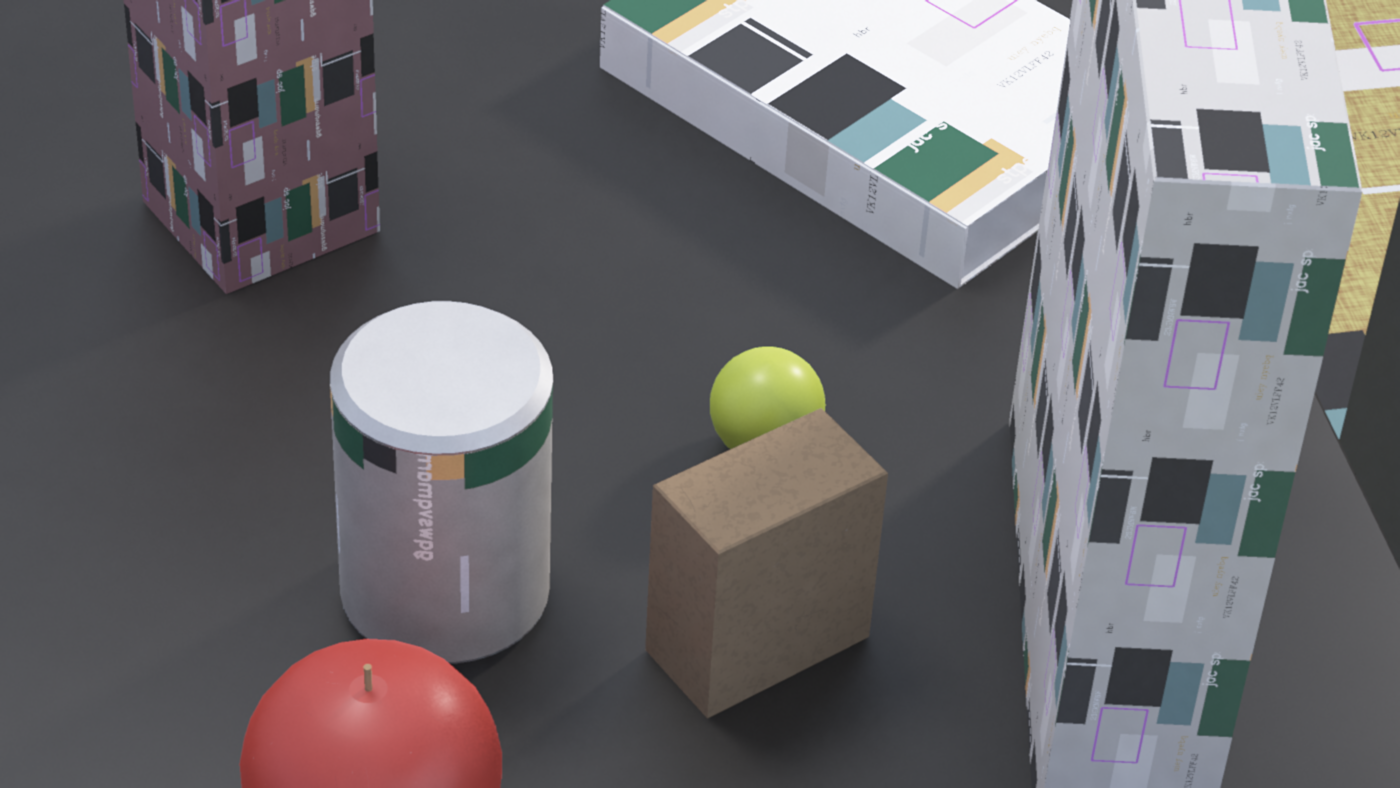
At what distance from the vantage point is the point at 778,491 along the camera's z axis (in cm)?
107.4

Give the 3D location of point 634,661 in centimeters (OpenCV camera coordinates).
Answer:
(-2.3, 9.4, 112.7)

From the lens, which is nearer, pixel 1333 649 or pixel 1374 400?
pixel 1333 649

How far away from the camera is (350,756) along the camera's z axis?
0.997m

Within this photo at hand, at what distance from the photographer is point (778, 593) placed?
3.568 ft

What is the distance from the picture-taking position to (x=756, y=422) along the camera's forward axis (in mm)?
1174

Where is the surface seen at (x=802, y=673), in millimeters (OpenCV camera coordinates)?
(36, 98, 1126)

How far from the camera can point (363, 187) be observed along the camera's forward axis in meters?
1.267

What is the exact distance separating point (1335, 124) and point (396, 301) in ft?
1.529

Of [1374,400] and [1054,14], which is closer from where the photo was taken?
[1054,14]

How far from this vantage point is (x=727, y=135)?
1335mm

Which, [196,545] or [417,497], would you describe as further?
[196,545]

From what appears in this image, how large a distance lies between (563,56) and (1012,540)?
13.00 inches

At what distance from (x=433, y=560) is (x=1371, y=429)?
3.540ft

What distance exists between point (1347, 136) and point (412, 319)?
34.0cm

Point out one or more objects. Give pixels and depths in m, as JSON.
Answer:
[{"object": "can", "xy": [443, 478], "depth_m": 1.055}, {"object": "ball", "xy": [762, 394], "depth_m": 1.173}]

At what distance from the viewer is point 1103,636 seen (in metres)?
1.006

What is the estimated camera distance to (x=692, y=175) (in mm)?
1323
